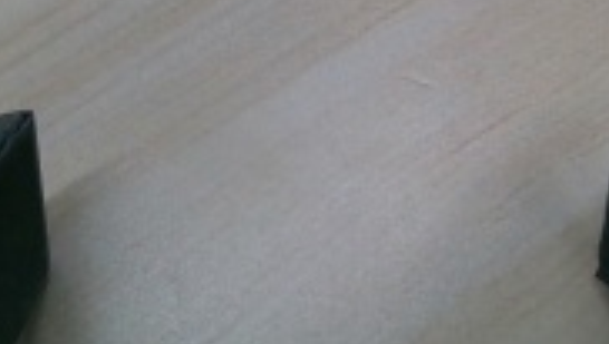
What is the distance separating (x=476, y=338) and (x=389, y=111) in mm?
36

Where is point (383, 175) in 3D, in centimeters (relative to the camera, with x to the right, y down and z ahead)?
(1.2, 0.0, 11.2)

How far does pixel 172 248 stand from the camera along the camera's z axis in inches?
4.13

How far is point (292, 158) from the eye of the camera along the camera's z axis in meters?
0.112

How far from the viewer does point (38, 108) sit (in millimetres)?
112

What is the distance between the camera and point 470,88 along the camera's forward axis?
119 millimetres

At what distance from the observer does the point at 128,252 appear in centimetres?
10.4

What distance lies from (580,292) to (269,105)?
0.053 m

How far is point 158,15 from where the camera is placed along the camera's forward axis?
12.1 centimetres

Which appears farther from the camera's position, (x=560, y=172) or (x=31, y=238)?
(x=560, y=172)

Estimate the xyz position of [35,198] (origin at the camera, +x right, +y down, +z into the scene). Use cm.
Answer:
(-3.2, 0.3, 8.6)

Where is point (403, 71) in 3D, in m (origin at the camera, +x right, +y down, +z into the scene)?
(0.016, -0.017, 0.120)

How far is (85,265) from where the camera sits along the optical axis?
0.103 meters

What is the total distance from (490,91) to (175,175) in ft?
0.171

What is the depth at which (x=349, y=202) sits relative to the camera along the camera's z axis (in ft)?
0.359

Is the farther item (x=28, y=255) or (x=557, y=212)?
(x=557, y=212)

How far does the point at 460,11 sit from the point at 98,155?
65 millimetres

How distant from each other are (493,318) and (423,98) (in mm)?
35

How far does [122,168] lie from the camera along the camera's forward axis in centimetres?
10.9

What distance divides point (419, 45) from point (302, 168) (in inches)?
1.19

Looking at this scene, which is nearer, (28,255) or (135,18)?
(28,255)
